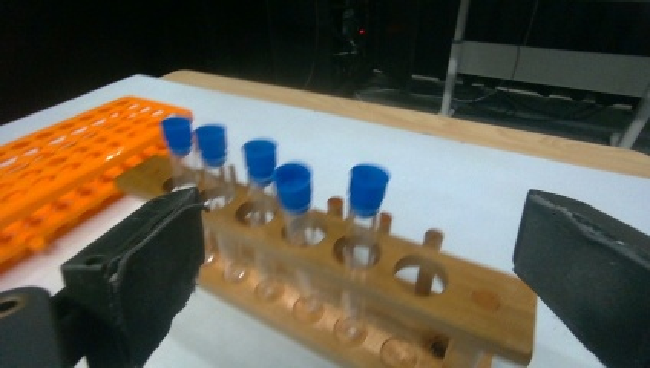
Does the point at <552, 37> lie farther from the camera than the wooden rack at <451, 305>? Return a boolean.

True

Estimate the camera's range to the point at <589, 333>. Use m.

0.068 m.

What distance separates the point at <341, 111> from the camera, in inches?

20.2 in.

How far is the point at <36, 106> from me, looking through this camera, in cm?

103.9 cm.

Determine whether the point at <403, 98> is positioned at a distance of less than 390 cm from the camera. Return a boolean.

True

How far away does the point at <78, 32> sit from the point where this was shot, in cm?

111.4 cm.

